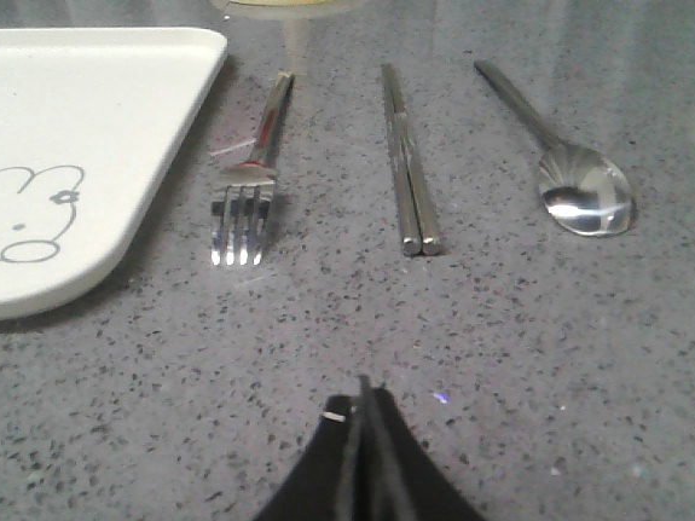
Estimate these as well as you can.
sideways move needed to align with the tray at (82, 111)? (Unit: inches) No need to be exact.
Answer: 6 in left to line up with the tray at (82, 111).
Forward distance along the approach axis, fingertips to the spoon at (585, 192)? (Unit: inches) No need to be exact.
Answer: 5 in or so.
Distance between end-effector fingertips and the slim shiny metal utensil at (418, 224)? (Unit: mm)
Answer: Estimated at 122 mm.
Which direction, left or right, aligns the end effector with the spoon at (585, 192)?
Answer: Looks like right.
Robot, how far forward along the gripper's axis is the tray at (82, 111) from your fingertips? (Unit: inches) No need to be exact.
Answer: Around 9 in forward.
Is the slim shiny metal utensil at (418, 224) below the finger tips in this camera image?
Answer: No.
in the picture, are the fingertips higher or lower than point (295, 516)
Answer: The fingertips are higher in the picture.
